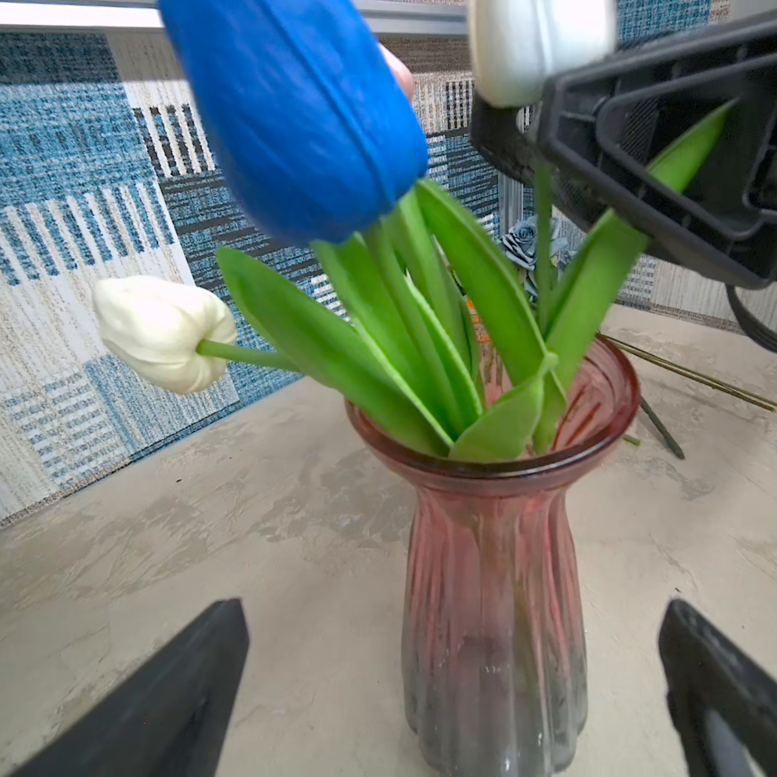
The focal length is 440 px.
Prompt: can u tell if the white tulip at (158, 316) is left or right of gripper
Response: Left.

Prompt: How far in front of the end effector tip, along its axis, is the white tulip at (158, 316)?
Response: Around 7 centimeters.

Prompt: Please say whether the vase lies to the right of the robot's hand. (yes/no)
Response: Yes.

Prompt: If we only count the gripper's forward direction, how far is the vase from the fingertips?
Response: Around 5 centimeters.

